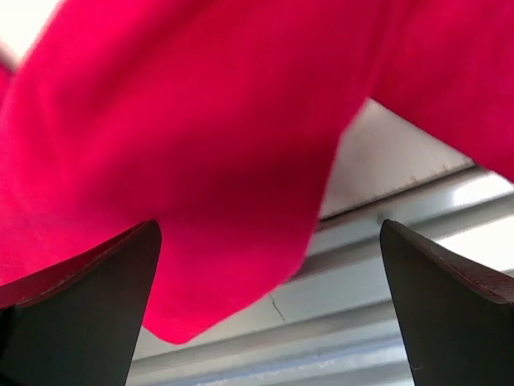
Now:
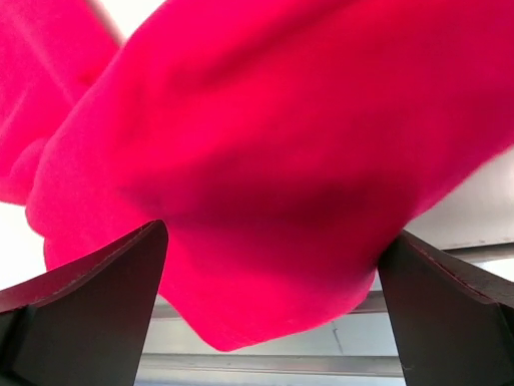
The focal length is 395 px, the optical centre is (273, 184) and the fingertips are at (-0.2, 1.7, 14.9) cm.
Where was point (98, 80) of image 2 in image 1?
[1, 112]
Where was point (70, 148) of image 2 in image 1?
out of view
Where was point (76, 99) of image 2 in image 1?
out of view
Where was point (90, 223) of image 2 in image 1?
[30, 252]
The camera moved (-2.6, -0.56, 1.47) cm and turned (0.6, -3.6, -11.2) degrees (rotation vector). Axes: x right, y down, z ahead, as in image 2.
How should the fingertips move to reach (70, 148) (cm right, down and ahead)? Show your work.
Same point in image 1: out of view, so can't triangulate
Estimated depth ≈ 15.0 cm
Right of the camera = (x - centre x) × depth / focal length = (70 - 273) × 15.0 / 395 = -7.7 cm
Down from the camera = (y - centre y) × depth / focal length = (148 - 184) × 15.0 / 395 = -1.4 cm
From the fingertips = (right, down, depth) - fingertips = (-7.7, -1.4, 15.0) - (-0.2, 1.7, 14.9) = (-7.5, -3.1, 0.1) cm
Between the fingers? no
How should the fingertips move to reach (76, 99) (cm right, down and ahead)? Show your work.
Same point in image 1: out of view, so can't triangulate
Estimated depth ≈ 16.3 cm
Right of the camera = (x - centre x) × depth / focal length = (76 - 273) × 16.3 / 395 = -8.1 cm
Down from the camera = (y - centre y) × depth / focal length = (99 - 184) × 16.3 / 395 = -3.5 cm
From the fingertips = (right, down, depth) - fingertips = (-8.1, -3.5, 16.3) - (-0.2, 1.7, 14.9) = (-7.9, -5.2, 1.4) cm
Between the fingers? no
